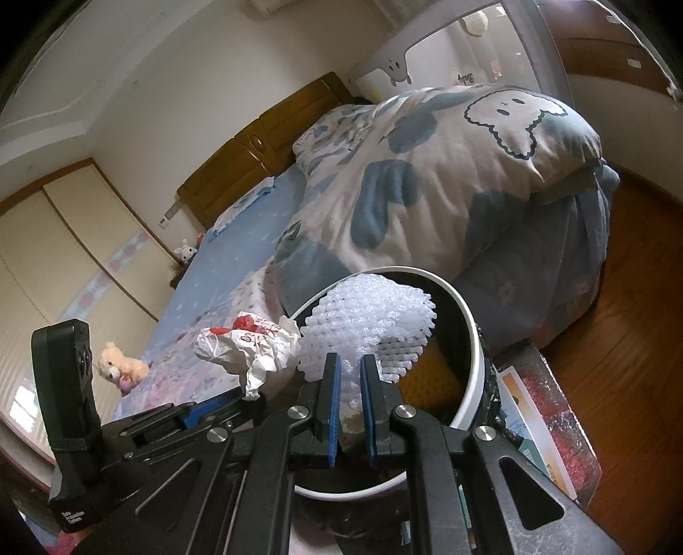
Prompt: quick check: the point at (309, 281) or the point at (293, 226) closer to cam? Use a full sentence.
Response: Between the point at (309, 281) and the point at (293, 226), the one more in the foreground is the point at (309, 281).

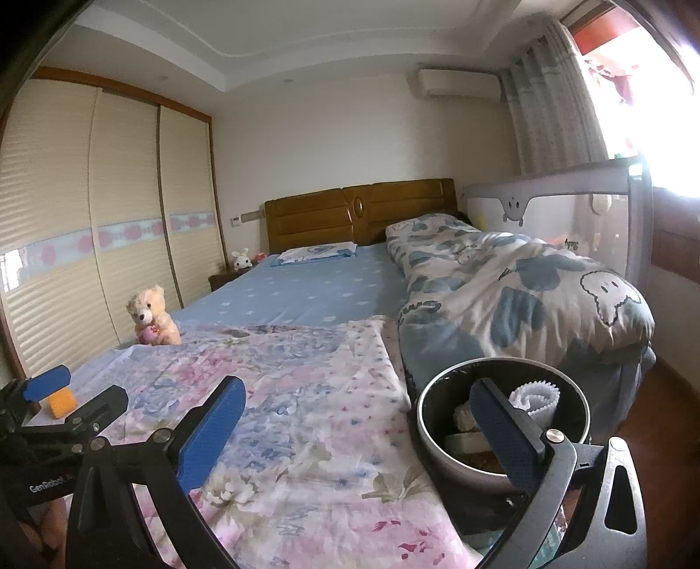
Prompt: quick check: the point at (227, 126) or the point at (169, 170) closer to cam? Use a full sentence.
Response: Between the point at (227, 126) and the point at (169, 170), the one more in the foreground is the point at (169, 170).

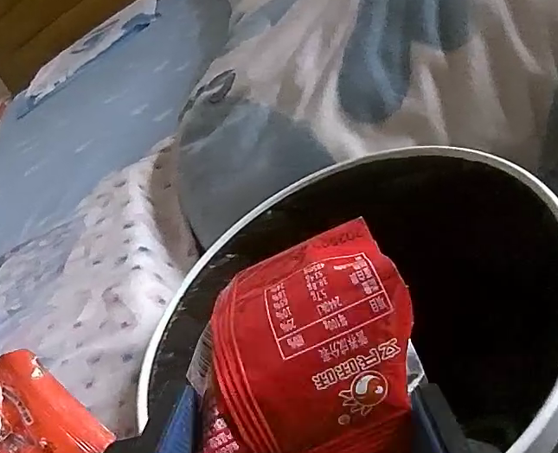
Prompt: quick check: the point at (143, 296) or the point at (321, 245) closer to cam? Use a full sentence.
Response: Between the point at (143, 296) and the point at (321, 245), the one more in the foreground is the point at (321, 245).

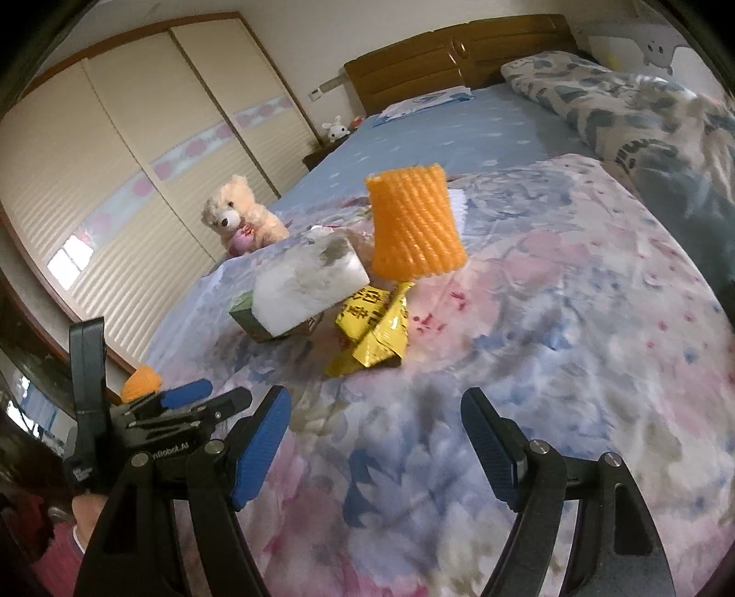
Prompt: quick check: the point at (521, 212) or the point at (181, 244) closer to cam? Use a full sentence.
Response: Between the point at (521, 212) and the point at (181, 244), the one more in the foreground is the point at (521, 212).

